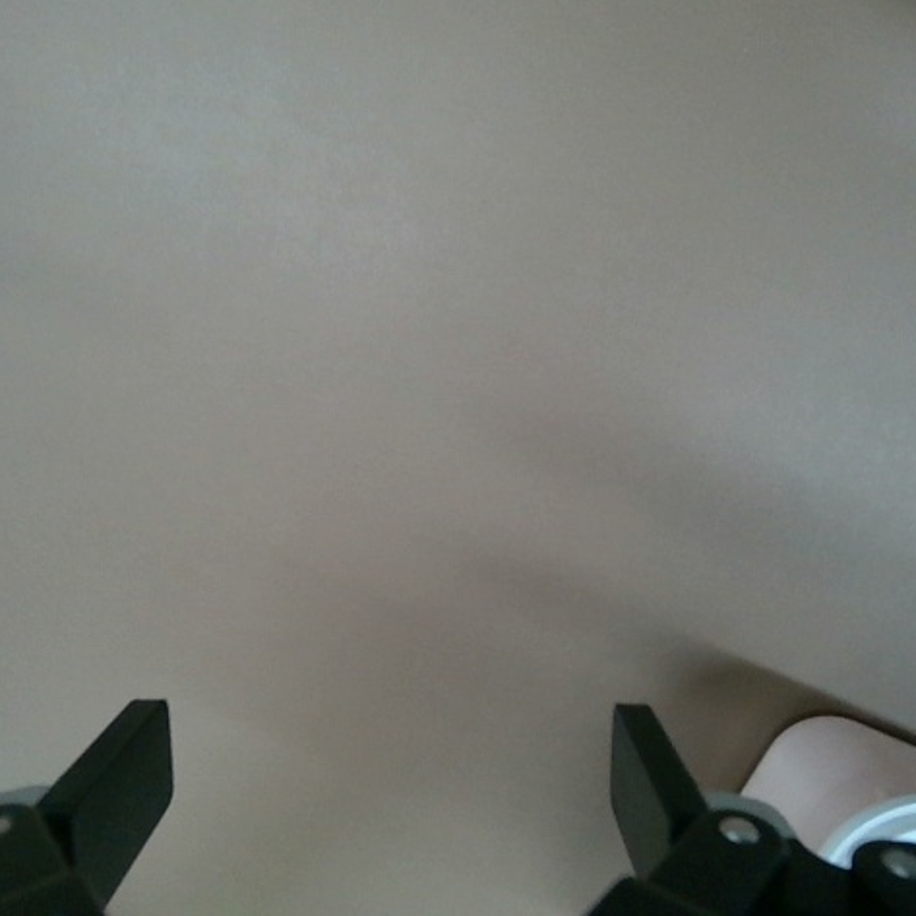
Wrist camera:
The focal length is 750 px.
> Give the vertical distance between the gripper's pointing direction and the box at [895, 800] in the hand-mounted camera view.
Roughly 6.0 inches down.
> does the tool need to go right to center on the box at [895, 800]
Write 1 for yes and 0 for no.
1
